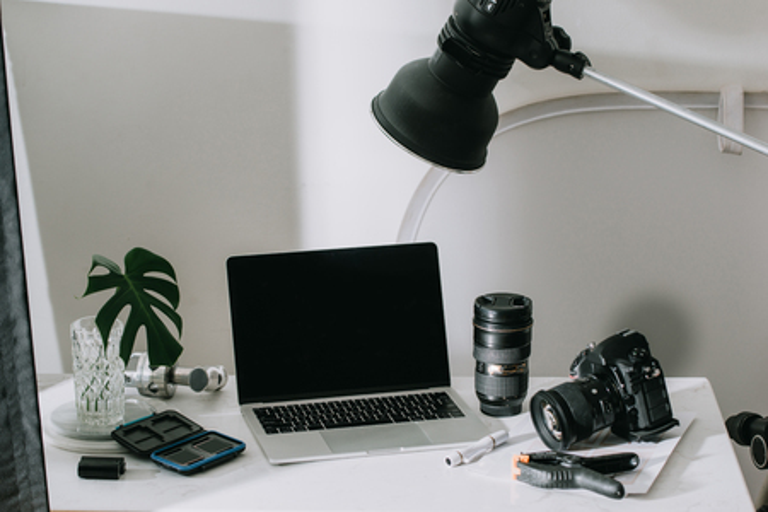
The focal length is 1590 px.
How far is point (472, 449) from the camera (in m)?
2.08
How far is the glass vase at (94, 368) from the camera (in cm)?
215.0
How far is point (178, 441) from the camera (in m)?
2.10
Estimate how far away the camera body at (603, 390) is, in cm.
210.0
